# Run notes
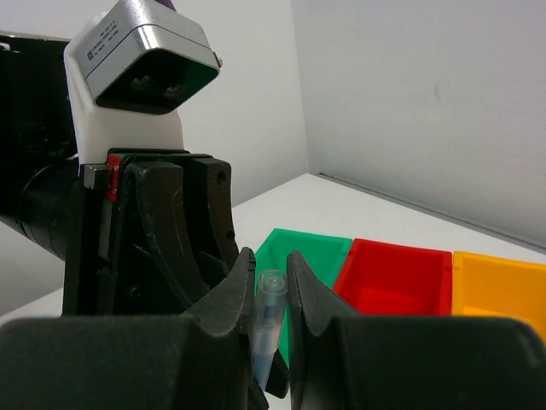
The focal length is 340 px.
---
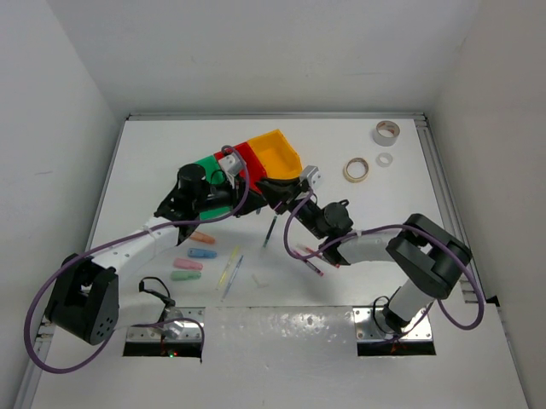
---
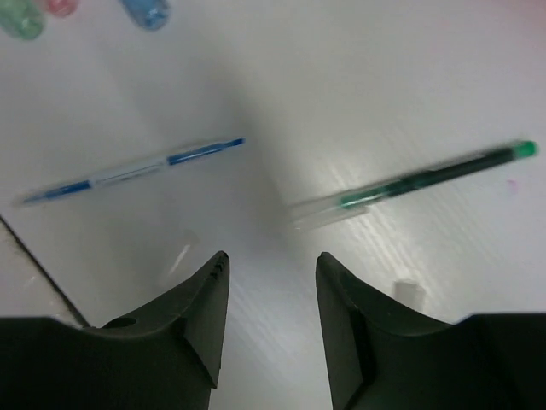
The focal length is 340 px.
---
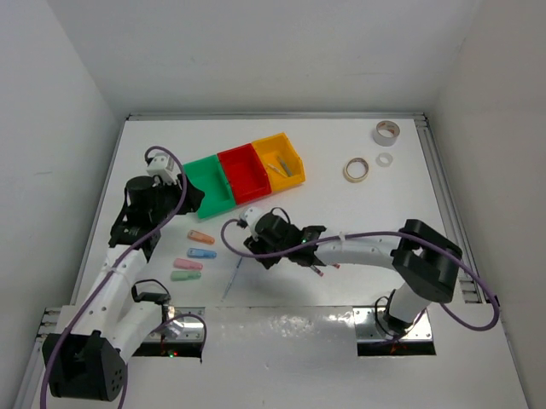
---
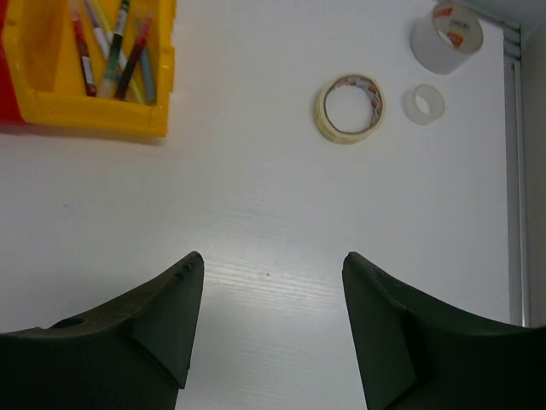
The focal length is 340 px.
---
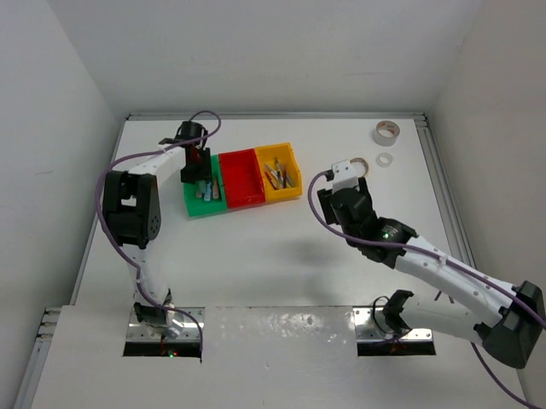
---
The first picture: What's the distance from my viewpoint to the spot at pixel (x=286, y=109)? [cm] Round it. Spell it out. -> eighty-nine centimetres
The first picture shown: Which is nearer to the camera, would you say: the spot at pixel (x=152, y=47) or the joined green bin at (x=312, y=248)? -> the spot at pixel (x=152, y=47)
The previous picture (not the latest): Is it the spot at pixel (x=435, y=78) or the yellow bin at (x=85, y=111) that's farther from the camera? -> the spot at pixel (x=435, y=78)
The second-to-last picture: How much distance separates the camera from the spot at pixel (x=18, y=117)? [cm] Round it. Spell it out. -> twenty-nine centimetres
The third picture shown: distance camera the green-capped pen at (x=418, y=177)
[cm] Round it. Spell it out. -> nineteen centimetres
